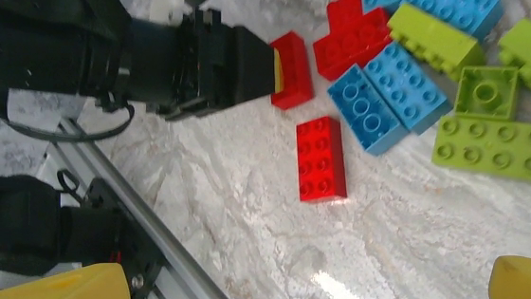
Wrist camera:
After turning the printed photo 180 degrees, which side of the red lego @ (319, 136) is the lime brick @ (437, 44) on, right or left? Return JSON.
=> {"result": "left"}
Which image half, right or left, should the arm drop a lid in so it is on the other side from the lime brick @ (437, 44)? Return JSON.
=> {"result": "left"}
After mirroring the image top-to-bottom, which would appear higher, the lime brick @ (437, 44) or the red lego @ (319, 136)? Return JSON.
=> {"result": "the red lego"}
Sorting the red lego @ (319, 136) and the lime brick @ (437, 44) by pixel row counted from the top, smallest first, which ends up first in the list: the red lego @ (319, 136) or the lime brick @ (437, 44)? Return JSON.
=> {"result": "the lime brick"}
